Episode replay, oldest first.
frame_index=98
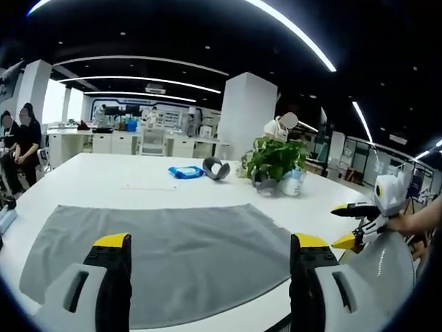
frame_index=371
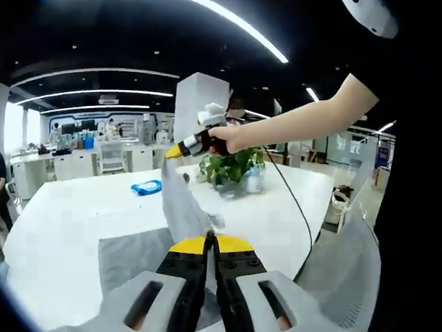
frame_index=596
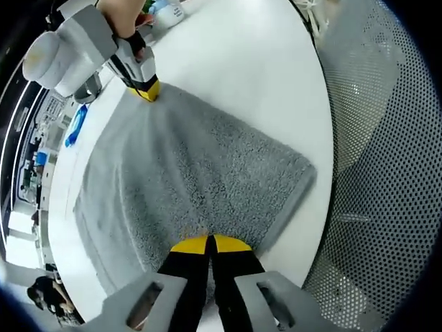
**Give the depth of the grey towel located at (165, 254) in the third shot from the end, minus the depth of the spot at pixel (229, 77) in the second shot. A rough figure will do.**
-134 in

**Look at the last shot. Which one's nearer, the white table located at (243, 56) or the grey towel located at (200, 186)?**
the grey towel

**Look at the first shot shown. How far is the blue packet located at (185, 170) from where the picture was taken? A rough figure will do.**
31 in

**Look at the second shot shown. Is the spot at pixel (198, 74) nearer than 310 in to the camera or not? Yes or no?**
yes

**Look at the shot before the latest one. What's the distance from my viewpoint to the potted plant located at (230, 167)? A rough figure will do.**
32 in

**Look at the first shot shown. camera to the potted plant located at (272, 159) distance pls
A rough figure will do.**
30 in

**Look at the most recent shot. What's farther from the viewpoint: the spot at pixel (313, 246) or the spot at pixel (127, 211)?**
the spot at pixel (127, 211)

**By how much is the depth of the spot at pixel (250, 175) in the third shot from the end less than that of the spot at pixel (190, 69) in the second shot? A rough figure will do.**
93 in

